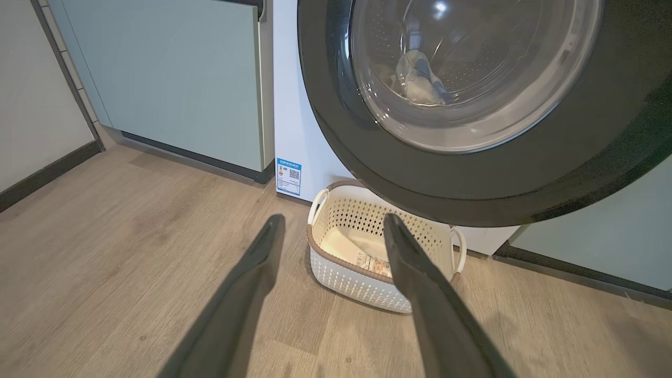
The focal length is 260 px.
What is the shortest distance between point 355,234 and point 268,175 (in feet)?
1.011

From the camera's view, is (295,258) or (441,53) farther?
(295,258)

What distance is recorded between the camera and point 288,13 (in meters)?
0.434

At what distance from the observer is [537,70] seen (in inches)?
14.94

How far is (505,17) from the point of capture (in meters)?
0.356

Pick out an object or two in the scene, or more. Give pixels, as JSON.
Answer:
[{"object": "clothes", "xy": [418, 78]}]

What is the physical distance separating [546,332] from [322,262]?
52.7 cm

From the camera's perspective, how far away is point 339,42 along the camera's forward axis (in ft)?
1.391

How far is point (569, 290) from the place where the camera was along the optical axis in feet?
2.074

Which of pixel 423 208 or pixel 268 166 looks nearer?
pixel 423 208

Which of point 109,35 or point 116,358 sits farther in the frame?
point 109,35

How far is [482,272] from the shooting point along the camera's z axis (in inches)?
25.06

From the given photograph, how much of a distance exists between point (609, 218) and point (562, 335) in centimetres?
27.6

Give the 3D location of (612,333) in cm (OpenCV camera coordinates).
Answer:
(65.1, 35.0, 55.5)

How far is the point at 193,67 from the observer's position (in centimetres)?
54.6

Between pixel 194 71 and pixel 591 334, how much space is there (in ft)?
3.507

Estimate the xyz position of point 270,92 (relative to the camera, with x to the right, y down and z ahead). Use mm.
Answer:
(-140, -198, 555)

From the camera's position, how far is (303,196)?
2.336 ft
